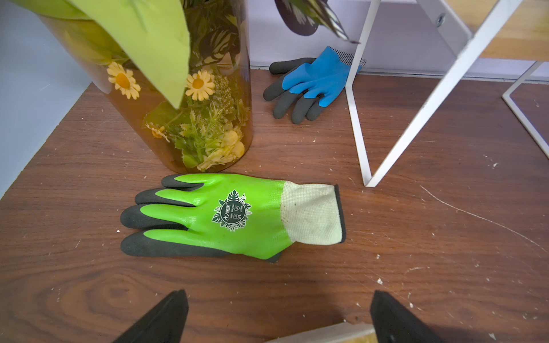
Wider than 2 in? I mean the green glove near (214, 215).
yes
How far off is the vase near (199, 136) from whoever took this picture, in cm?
21 cm
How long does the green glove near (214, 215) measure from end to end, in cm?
24 cm
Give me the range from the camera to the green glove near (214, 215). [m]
0.21 m
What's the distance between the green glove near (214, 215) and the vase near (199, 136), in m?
0.08 m
